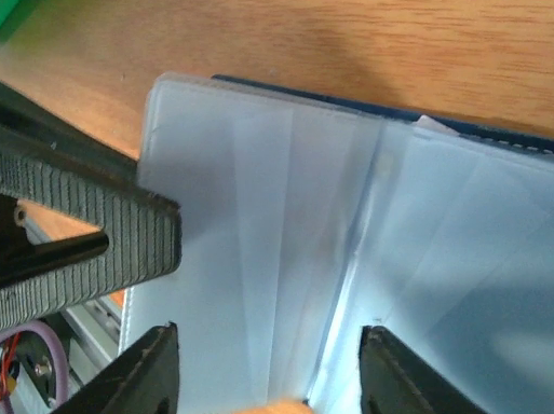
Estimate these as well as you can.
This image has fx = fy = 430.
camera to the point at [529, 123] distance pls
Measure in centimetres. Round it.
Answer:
~10 centimetres
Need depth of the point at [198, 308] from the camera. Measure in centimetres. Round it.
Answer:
~11 centimetres
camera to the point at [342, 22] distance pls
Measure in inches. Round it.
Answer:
~5 inches
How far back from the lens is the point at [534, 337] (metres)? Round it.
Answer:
~0.09 metres
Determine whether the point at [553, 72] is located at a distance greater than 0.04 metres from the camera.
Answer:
Yes
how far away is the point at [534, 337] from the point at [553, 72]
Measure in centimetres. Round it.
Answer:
~6 centimetres
